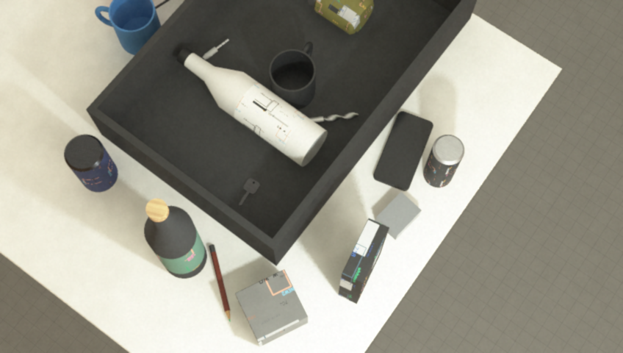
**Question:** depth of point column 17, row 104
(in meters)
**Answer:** 1.60

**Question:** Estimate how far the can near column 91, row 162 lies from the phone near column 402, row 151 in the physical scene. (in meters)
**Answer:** 0.54

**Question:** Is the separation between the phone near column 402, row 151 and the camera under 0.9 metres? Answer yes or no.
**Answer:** no

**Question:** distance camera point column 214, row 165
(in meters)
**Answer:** 1.56

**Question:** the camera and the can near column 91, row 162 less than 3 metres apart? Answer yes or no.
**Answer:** yes

